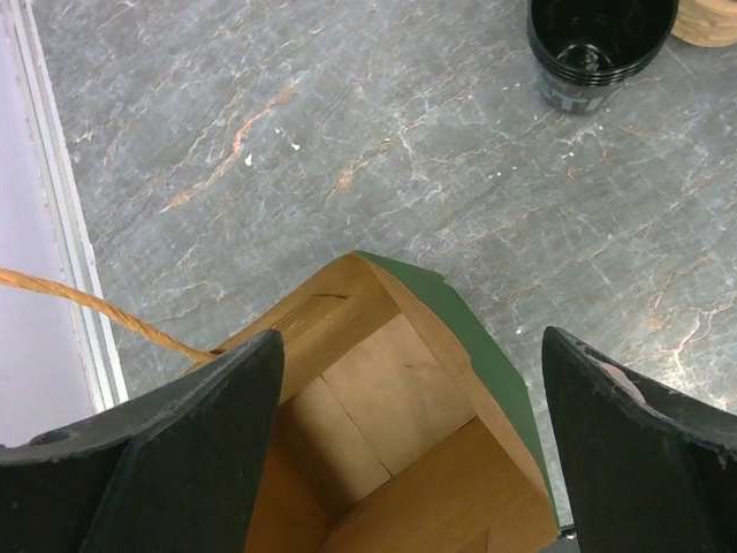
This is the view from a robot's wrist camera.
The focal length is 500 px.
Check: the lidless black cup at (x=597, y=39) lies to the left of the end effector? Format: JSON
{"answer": false}
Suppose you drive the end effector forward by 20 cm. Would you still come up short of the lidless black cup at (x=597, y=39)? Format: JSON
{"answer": true}
